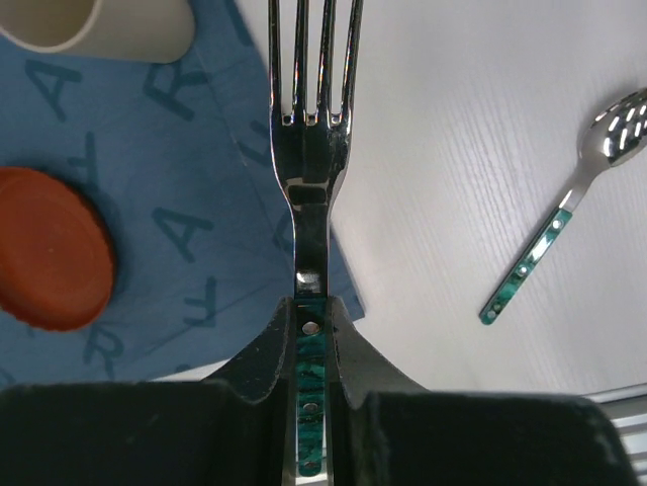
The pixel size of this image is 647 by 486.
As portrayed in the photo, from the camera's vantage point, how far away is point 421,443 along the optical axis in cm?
3.1

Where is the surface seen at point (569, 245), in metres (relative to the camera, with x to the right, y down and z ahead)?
(0.204, -0.001, 0.325)

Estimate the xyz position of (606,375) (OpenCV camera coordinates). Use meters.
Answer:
(0.252, 0.114, 0.349)

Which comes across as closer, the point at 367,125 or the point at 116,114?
the point at 367,125

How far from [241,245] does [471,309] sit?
219mm

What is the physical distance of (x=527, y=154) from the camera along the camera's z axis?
0.313m

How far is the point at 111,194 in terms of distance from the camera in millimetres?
381

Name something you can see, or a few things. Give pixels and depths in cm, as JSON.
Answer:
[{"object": "blue letter-printed placemat", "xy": [182, 233], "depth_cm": 38.0}, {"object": "fork", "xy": [311, 152], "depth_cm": 13.3}]

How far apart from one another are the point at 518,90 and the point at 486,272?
14.9 centimetres

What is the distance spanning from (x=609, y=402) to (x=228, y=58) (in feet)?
1.489

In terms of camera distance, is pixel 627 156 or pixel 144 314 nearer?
pixel 627 156

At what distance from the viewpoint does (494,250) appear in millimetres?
337

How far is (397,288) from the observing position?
361mm

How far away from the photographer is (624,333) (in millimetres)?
336

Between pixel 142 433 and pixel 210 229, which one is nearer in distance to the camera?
pixel 142 433

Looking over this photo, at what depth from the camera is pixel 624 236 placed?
1.037 feet

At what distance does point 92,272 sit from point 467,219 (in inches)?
14.69

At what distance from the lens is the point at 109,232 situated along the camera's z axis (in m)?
0.392
